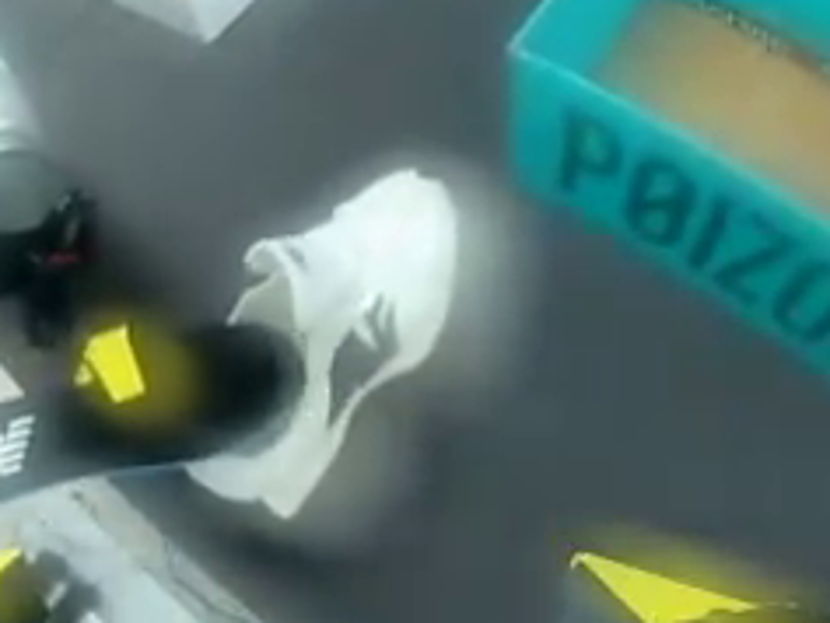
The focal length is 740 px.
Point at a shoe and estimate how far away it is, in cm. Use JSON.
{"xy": [358, 288], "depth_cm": 49.7}
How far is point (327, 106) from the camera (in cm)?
67.9
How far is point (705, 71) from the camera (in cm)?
58.9
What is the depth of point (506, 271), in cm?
57.2
